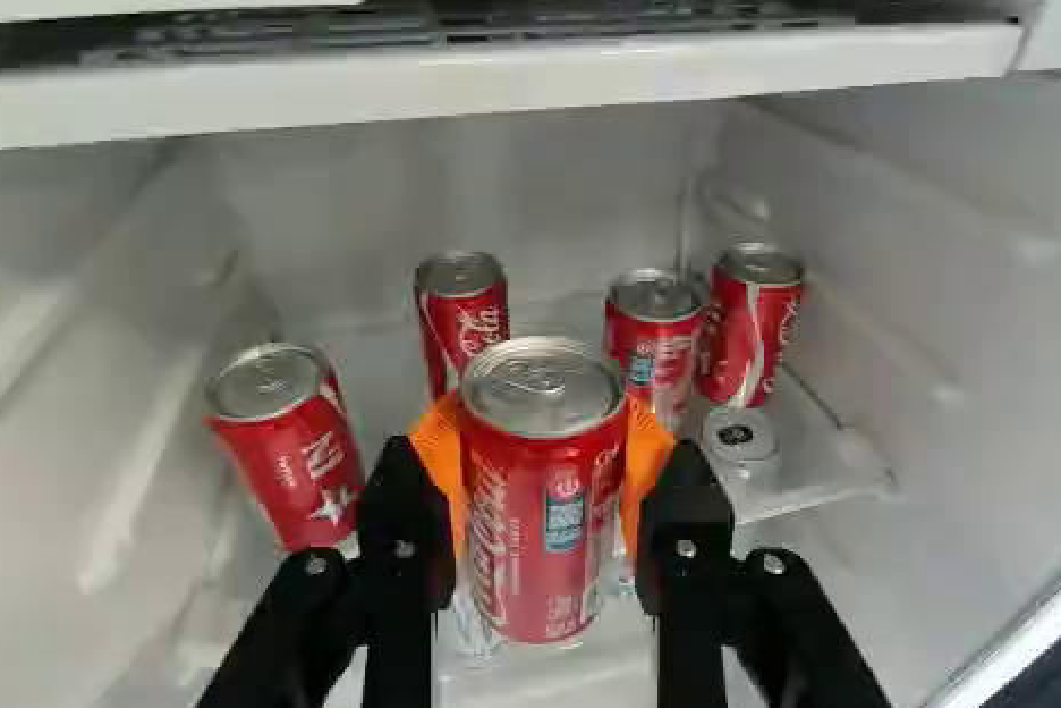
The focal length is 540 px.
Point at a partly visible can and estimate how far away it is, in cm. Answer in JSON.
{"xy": [651, 305], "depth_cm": 30.7}
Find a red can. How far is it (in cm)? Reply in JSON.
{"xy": [758, 287], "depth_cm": 32.1}
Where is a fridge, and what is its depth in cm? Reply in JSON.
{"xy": [842, 26], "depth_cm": 17.0}
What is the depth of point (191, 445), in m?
0.283
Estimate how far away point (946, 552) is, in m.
0.300
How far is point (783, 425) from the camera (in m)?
0.385
